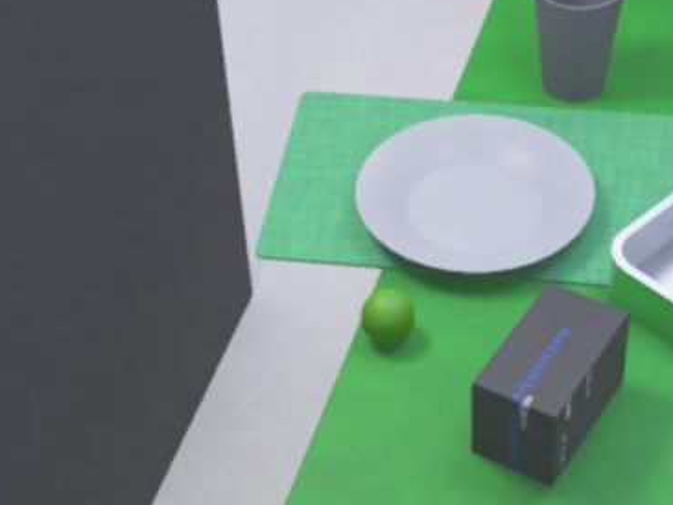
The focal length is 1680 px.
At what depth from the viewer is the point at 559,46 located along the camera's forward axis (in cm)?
146.4

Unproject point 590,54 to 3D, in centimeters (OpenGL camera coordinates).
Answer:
(22.2, 17.3, -146.6)

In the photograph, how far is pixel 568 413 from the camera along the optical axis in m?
1.16

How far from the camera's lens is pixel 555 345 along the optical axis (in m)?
1.19

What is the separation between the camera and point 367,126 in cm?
149.5

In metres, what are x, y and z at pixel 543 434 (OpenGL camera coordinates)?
(0.143, -0.126, -1.159)

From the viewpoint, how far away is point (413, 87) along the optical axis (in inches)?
100.50

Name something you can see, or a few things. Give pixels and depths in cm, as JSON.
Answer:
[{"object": "cup", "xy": [576, 30], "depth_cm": 144.4}, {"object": "plate", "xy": [474, 192], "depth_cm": 141.7}, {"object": "ball", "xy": [388, 316], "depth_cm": 127.4}]

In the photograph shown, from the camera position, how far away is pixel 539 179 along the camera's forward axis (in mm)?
1421

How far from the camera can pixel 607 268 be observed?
1.35 meters

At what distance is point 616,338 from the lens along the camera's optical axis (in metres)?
1.20
